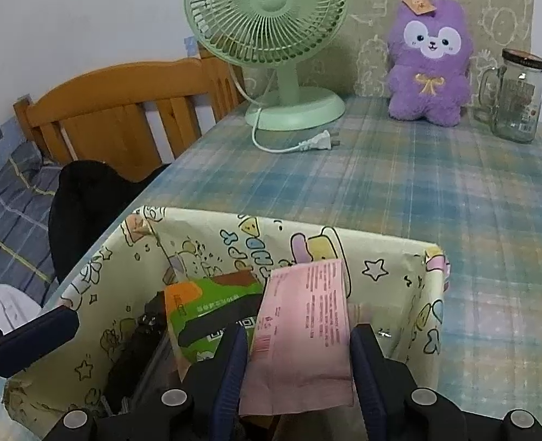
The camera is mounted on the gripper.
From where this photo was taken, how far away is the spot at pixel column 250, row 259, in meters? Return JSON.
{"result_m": 0.200}
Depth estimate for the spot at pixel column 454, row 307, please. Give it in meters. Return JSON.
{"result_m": 0.225}
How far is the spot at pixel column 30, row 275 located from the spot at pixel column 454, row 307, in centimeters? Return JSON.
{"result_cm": 88.8}
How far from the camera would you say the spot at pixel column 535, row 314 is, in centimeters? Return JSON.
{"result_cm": 20.0}
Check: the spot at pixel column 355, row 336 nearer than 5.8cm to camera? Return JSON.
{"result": false}
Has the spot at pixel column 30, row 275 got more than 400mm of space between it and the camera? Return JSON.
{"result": true}
